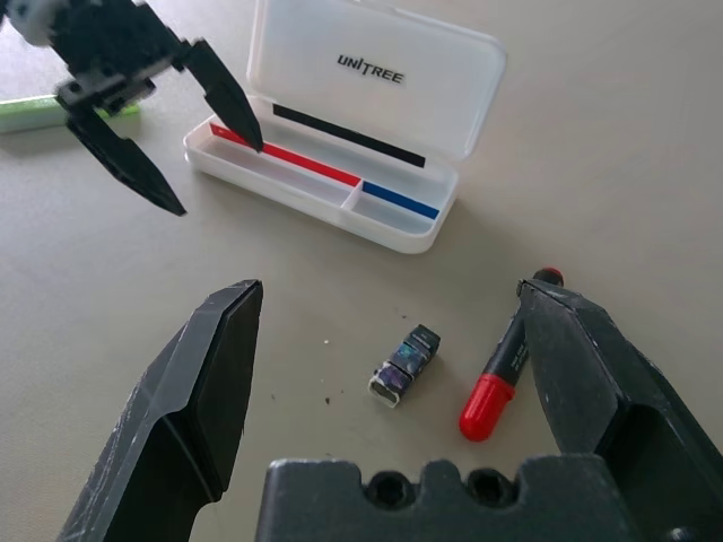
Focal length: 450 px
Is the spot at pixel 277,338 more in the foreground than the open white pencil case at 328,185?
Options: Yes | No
Yes
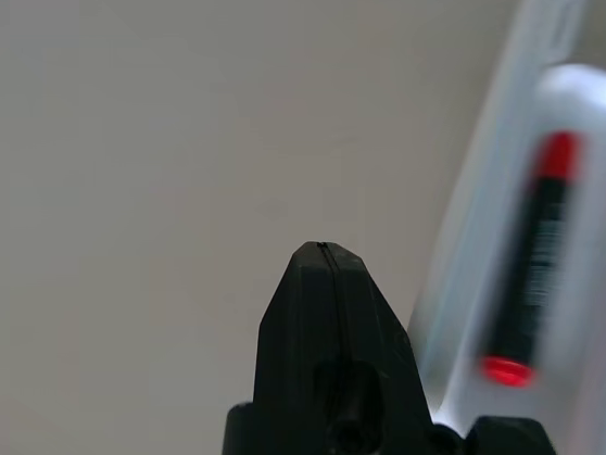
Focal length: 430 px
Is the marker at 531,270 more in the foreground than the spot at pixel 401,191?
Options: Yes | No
Yes
